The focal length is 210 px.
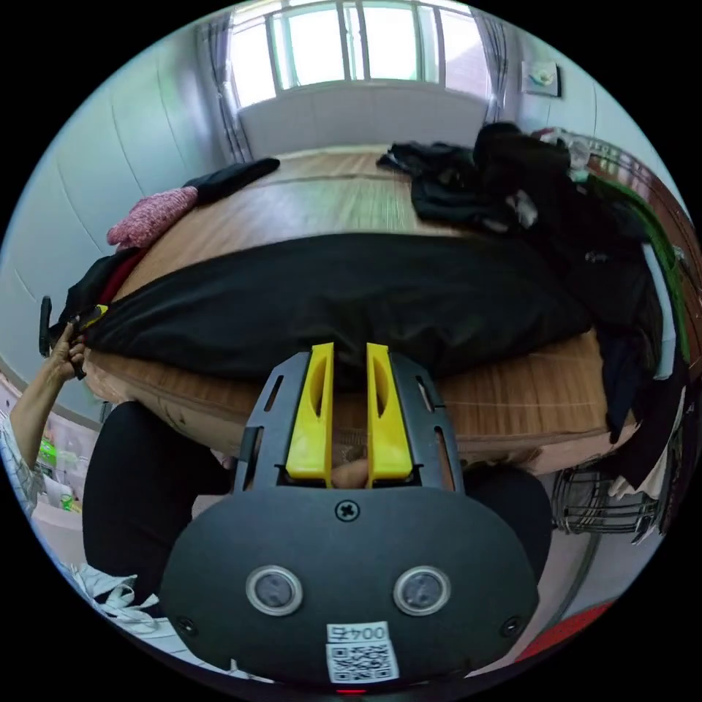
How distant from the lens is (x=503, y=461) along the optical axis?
0.729 feet

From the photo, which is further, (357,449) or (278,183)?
(278,183)

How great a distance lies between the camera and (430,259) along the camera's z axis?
316mm

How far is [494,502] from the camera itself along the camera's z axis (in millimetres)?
178

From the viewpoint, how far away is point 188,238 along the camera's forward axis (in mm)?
548

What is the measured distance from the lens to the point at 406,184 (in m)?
0.605

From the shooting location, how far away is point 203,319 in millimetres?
285

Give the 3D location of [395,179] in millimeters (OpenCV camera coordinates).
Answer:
(190, -722, 635)

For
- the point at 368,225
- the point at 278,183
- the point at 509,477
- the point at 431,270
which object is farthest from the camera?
the point at 278,183

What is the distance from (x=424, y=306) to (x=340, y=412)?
173 mm

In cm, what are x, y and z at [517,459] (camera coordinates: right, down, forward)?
(25.0, 15.1, 21.9)

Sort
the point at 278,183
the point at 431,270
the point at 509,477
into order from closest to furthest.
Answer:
the point at 509,477 < the point at 431,270 < the point at 278,183

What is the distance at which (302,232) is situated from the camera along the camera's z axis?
17.44 inches

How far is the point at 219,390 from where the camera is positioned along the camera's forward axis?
0.872 feet

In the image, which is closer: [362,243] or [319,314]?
[319,314]

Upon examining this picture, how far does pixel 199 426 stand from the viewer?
27.6 centimetres

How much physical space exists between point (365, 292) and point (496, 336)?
18.7 centimetres

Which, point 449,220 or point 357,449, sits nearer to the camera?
point 357,449

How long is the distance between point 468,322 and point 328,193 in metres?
0.659

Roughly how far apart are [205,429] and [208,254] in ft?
1.525

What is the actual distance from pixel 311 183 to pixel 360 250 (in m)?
0.637

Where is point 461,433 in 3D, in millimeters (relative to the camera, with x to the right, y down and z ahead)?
(137, 93, 217)

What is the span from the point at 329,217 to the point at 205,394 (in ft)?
1.662
